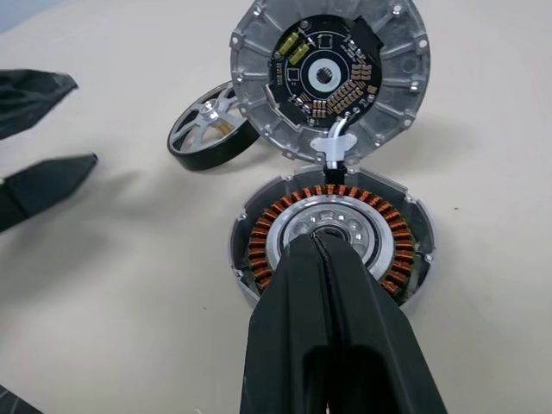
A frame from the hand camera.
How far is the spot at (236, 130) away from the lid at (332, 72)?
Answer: 7.7cm
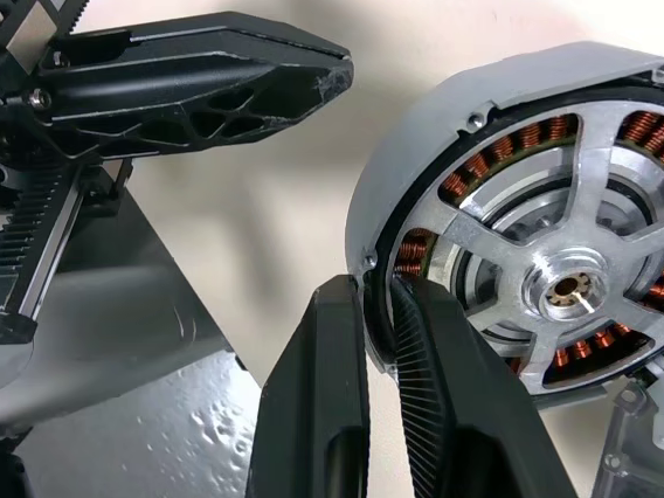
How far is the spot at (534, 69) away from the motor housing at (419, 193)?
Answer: 3.0cm
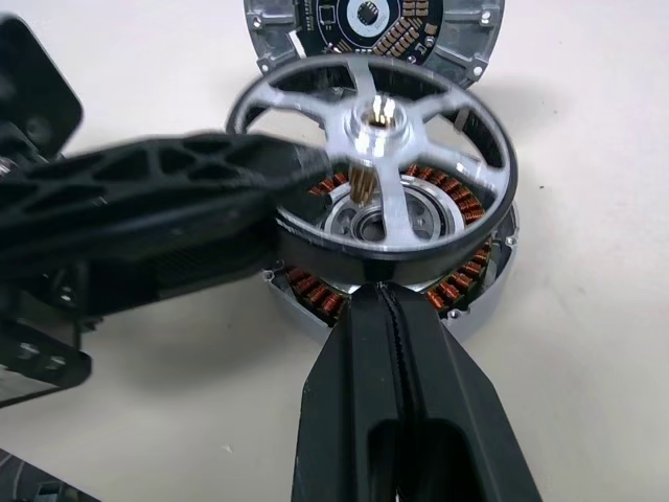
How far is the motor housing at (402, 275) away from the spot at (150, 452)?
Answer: 11.3cm
